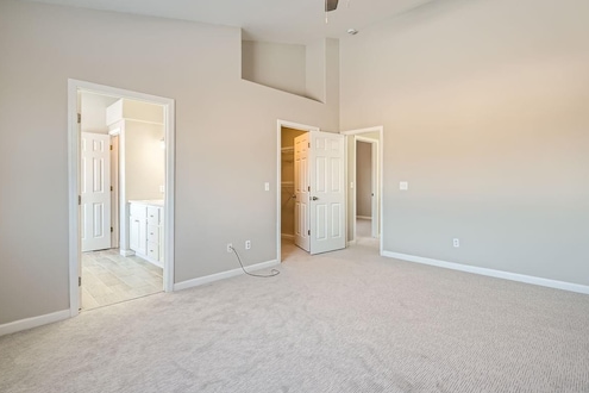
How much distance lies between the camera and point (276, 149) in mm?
4415

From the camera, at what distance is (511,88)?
3.38m

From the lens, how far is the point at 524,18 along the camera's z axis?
127 inches

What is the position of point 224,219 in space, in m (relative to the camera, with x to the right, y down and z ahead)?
(-0.85, 0.28, 3.94)

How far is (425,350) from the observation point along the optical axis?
7.03 ft

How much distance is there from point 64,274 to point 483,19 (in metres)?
5.34

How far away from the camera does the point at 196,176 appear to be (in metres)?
3.69

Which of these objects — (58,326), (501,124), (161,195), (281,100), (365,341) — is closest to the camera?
(365,341)

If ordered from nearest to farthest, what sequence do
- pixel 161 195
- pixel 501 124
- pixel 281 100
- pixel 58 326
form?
pixel 58 326, pixel 501 124, pixel 281 100, pixel 161 195

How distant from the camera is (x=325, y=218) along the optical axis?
17.0ft

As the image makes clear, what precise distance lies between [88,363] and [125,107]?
4187mm

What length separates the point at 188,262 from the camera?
3662 mm

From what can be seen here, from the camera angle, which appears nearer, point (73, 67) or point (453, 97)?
point (73, 67)

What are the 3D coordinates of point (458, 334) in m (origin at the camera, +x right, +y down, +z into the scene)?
(1.33, 1.10, 2.35)

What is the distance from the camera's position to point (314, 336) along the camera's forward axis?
2427mm

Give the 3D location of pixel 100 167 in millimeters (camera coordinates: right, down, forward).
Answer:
(-3322, -521, 5684)

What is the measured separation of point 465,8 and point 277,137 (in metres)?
3.04

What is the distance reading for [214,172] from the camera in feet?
12.6

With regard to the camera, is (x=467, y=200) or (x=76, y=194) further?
(x=467, y=200)

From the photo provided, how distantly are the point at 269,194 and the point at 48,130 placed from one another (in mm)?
2419

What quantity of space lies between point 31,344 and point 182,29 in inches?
127

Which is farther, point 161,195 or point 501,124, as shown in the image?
point 161,195

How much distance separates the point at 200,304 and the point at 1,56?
262cm
